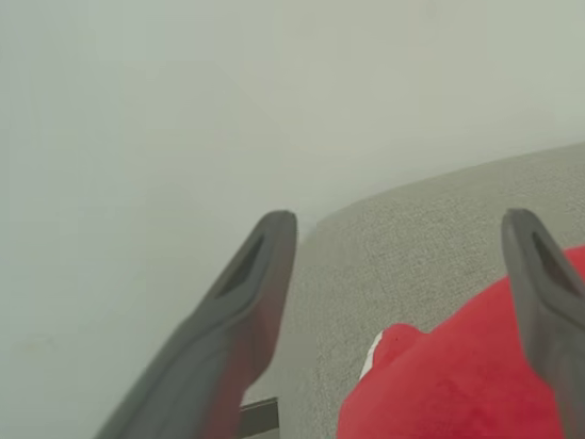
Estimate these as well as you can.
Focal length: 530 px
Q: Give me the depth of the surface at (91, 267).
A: approximately 54 centimeters
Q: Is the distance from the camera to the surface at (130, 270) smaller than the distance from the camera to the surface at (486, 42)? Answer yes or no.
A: no
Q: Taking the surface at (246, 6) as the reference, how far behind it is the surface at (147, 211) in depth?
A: approximately 9 centimeters
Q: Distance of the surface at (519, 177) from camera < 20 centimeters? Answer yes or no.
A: no
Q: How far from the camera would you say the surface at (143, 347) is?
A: approximately 60 centimeters
